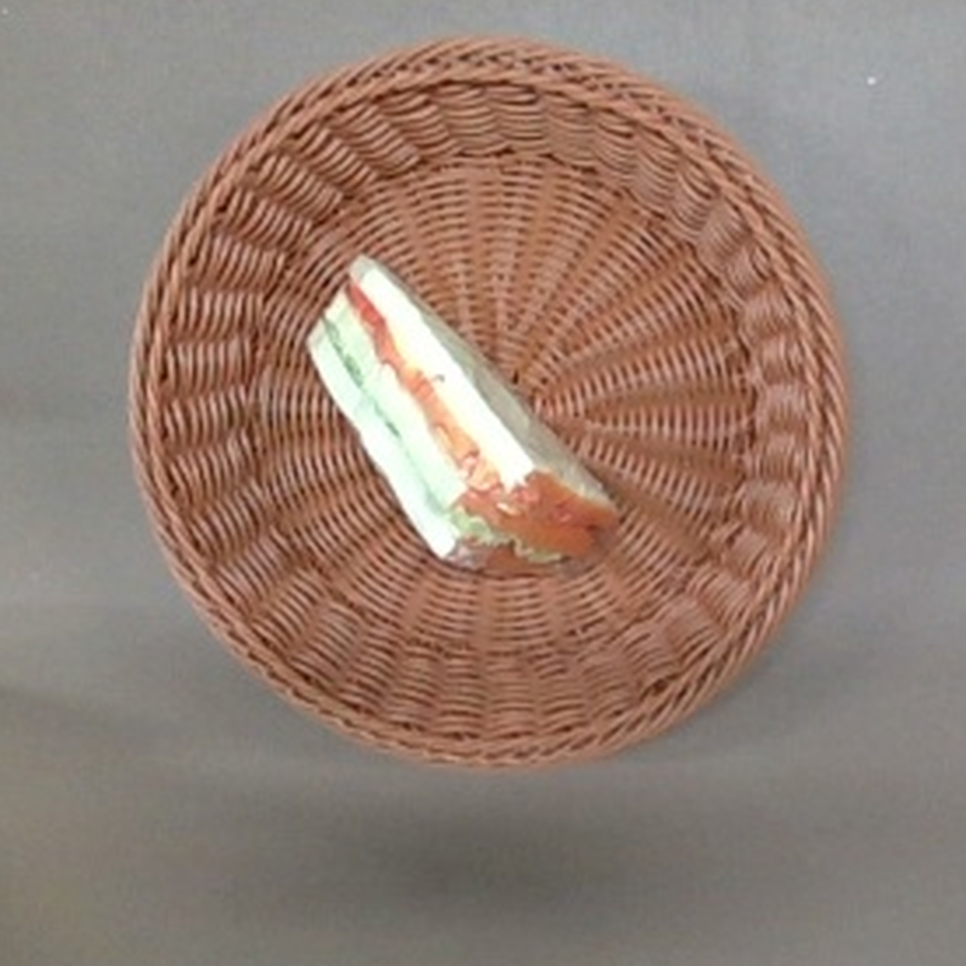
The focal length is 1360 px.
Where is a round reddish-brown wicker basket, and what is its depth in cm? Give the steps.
Location: (551, 201)
Opposite edges: (490, 40), (490, 764)
Apparent size = 764 − 40 = 724 px
True size ≈ 29.1 cm
Distance = focal length × true size / apparent size = 1360 × 29.1 / 724 = 54.7 cm
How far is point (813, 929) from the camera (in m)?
0.657
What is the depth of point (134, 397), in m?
0.553
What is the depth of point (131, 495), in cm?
61.5
